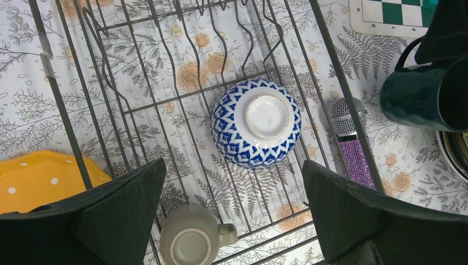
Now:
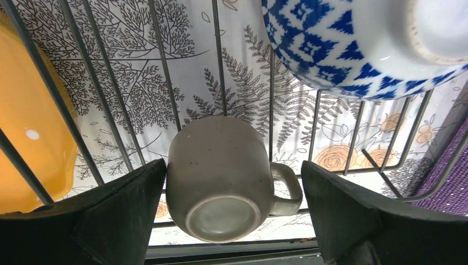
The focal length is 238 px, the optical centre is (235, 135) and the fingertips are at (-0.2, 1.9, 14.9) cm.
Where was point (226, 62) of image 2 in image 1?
[207, 172]
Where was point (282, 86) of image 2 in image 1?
[238, 177]
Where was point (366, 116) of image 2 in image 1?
[292, 182]
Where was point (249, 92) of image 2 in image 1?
[222, 185]
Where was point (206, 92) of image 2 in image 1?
[200, 191]
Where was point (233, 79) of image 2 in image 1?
[212, 180]
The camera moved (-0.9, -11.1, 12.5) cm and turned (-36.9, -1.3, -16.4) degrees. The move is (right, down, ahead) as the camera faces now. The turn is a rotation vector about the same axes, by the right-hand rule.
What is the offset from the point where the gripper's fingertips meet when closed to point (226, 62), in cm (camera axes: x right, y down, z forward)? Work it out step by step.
Same point in image 1: (207, 172)
Lens distortion: small
With the camera's turn undone = (207, 172) rotated by (36.9, 1.3, 16.4) degrees = (223, 0)
Shift in y = 0 - 62 = -62 px
Pixels from centre = 0 - 135 = -135 px
Depth = (focal length * move down - pixels from centre * move ahead) / shift = (238 * (-11.1) - (-135) * 12.5) / (-62) = (-2641.8 - (-1687.5)) / (-62) = -954.3 / (-62) = 15.4 cm
Right of the camera = (x - centre x) * depth / focal length = (226 - 235) * 15.4 / 238 = -0.6 cm
Down from the camera = (y - centre y) * depth / focal length = (62 - 135) * 15.4 / 238 = -4.7 cm
Offset = (right, down, depth) - fingertips = (-0.6, -4.7, 15.4) - (-0.2, 1.9, 14.9) = (-0.4, -6.6, 0.5) cm
Is that point where the fingertips would close? no
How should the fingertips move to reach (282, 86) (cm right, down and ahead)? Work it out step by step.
Same point in image 1: (238, 177)
Lens distortion: small
With the camera's turn undone = (238, 177) rotated by (36.9, 1.3, 16.4) degrees = (255, 17)
Shift in y = 17 - 86 = -69 px
Pixels from centre = 17 - 135 = -118 px
Depth = (focal length * move down - pixels from centre * move ahead) / shift = (238 * (-11.1) - (-118) * 12.5) / (-69) = (-2641.8 - (-1475)) / (-69) = -1166.8 / (-69) = 16.9 cm
Right of the camera = (x - centre x) * depth / focal length = (282 - 235) * 16.9 / 238 = 3.3 cm
Down from the camera = (y - centre y) * depth / focal length = (86 - 135) * 16.9 / 238 = -3.5 cm
Offset = (right, down, depth) - fingertips = (3.3, -3.5, 16.9) - (-0.2, 1.9, 14.9) = (3.5, -5.4, 2.0) cm
Is that point where the fingertips would close? no
